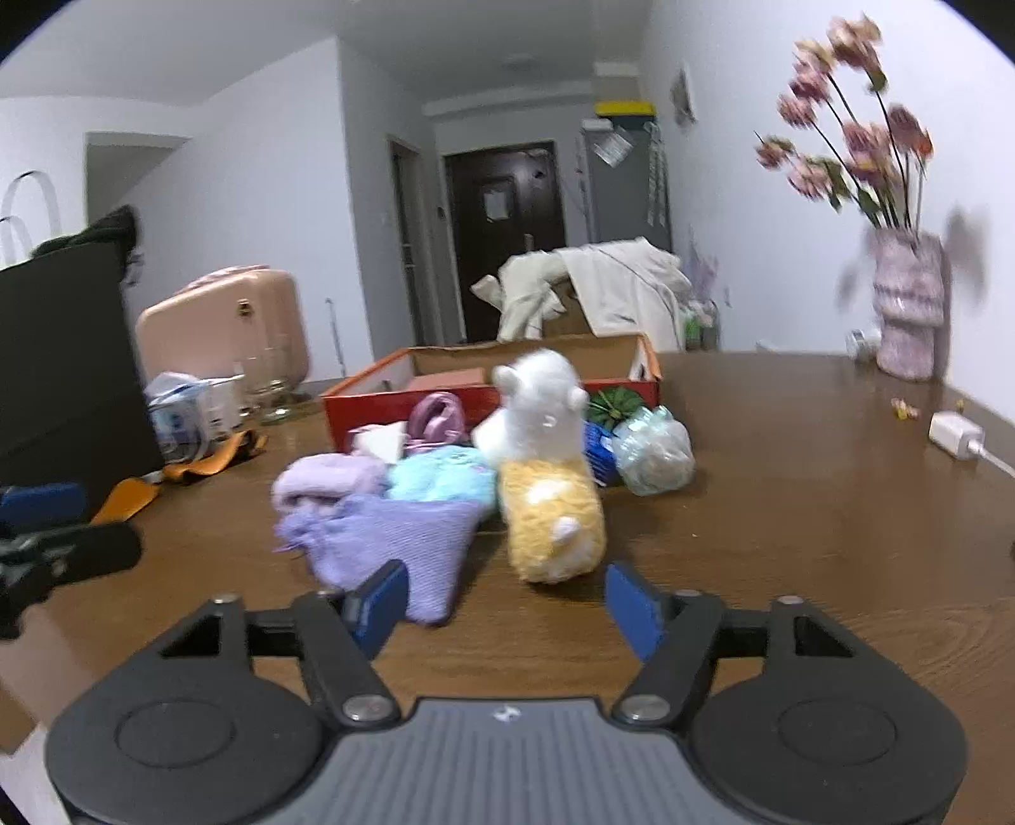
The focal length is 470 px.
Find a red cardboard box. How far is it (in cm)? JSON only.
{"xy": [380, 396], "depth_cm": 42.7}
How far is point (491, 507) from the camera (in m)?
0.326
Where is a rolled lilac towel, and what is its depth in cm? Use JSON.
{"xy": [323, 481], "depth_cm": 34.3}
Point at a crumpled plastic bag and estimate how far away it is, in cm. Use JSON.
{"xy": [653, 447], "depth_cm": 33.6}
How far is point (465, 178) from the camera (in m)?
4.257
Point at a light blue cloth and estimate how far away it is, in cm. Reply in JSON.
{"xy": [443, 478], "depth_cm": 33.5}
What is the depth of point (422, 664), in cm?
22.0
